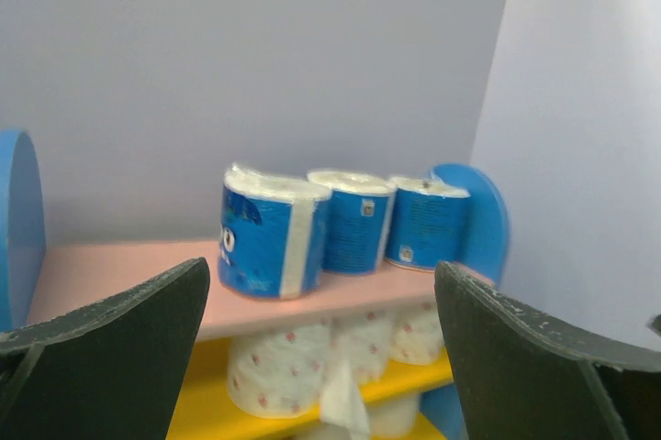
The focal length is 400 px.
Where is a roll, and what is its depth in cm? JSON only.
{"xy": [275, 205], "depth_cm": 35.5}
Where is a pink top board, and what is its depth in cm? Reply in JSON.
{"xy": [89, 270], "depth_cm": 38.4}
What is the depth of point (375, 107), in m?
0.646
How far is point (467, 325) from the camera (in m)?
0.114
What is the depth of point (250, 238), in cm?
36.5
